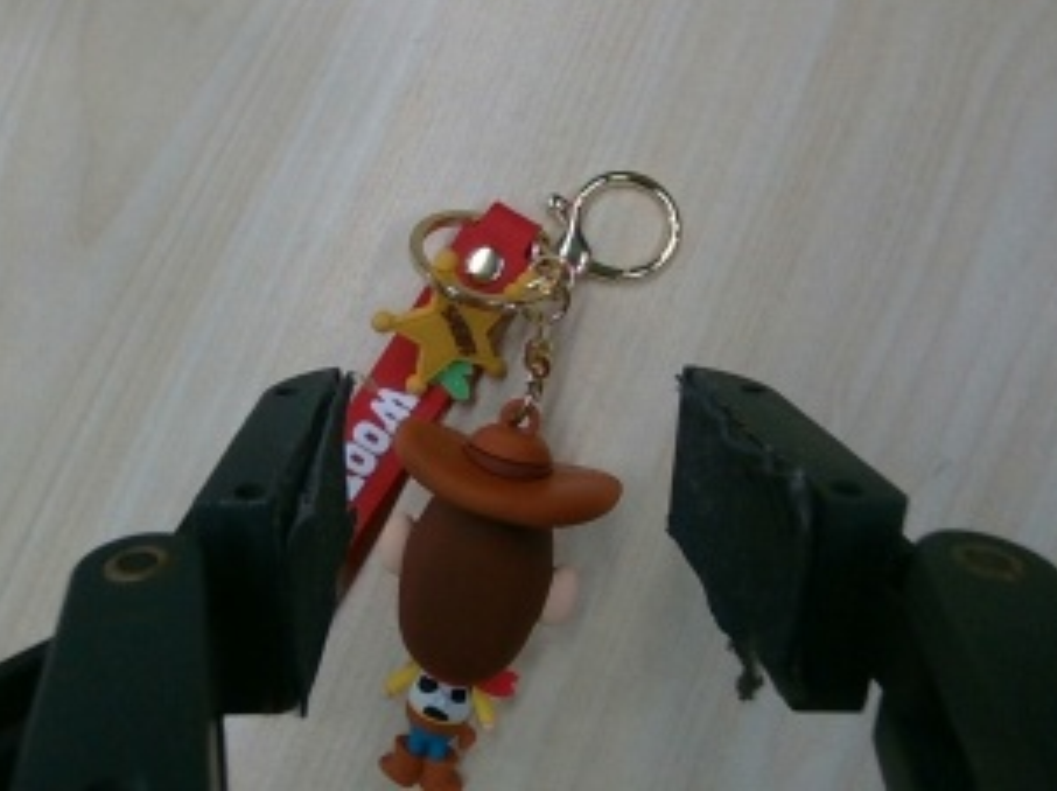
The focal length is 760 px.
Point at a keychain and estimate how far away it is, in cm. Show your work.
Position in the image: (484, 589)
Edges: (392, 450), (613, 501)
Apparent size = √((613 - 392)² + (501 - 450)²) = 227 px
Real size ≈ 3.8 cm
Depth = focal length · real size / apparent size = 760 · 3.8 / 227 = 12.7 cm
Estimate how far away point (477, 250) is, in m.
0.151
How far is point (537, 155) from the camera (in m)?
0.161
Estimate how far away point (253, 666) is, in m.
0.075
